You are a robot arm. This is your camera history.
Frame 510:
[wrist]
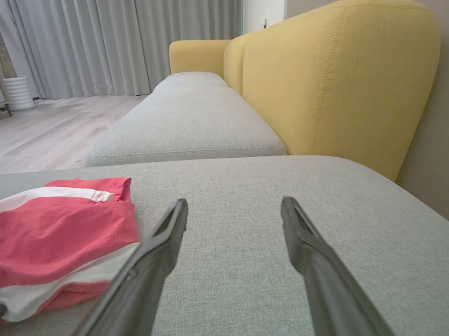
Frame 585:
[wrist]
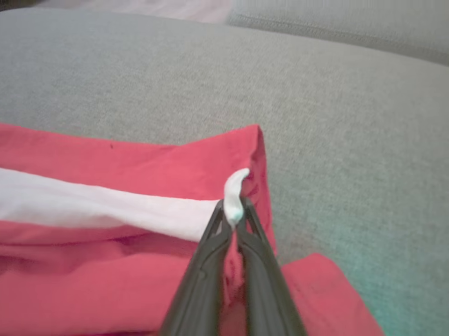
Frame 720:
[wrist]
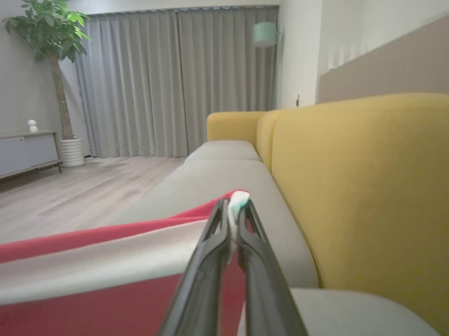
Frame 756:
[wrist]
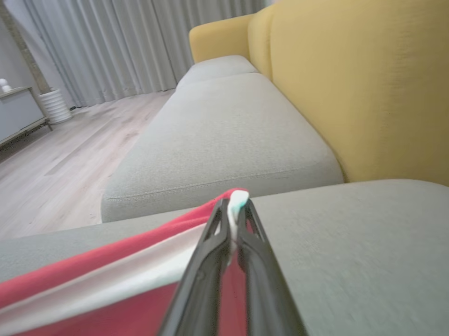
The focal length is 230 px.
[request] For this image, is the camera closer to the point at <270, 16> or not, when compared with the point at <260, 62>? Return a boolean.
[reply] True
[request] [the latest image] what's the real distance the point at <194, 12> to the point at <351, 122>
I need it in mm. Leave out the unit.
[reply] 3207
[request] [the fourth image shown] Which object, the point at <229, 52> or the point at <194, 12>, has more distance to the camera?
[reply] point at <194, 12>
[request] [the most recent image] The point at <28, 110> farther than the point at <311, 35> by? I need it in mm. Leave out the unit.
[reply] 1747
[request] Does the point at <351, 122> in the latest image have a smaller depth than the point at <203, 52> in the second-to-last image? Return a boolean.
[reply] True
